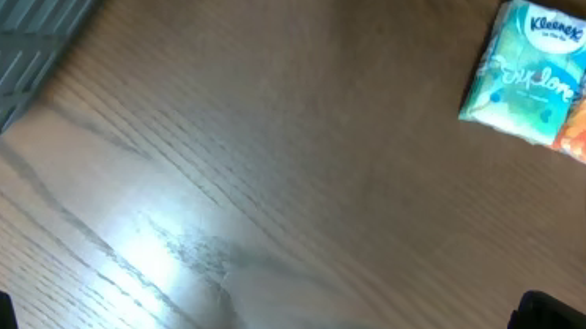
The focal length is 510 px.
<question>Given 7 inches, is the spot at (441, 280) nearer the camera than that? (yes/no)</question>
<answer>No</answer>
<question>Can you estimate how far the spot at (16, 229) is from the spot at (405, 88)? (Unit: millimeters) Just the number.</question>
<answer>274</answer>
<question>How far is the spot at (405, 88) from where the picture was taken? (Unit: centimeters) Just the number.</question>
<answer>32.6</answer>
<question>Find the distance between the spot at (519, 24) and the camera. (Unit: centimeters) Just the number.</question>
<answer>29.4</answer>
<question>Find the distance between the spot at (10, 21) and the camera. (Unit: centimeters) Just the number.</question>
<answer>20.2</answer>
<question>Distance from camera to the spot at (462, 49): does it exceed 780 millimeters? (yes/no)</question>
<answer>No</answer>
